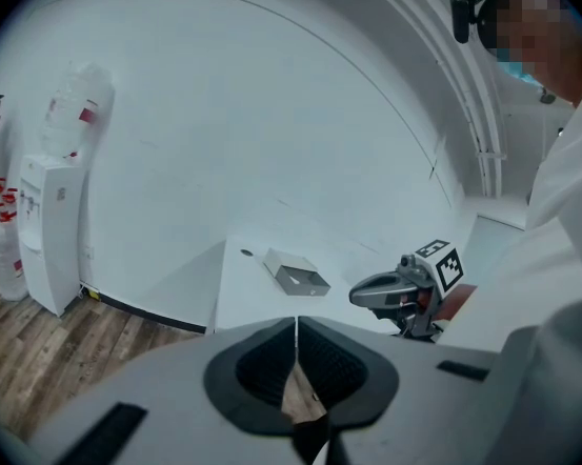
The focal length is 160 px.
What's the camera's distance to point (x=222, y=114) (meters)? roughly 0.633 meters
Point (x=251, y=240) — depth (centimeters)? roughly 84.7 centimeters
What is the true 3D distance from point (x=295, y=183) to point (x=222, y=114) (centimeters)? roughly 50.7 centimeters
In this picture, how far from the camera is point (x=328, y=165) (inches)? roughly 34.4 inches
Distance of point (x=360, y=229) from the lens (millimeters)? roughly 1075 millimeters
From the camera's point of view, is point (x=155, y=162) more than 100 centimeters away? no
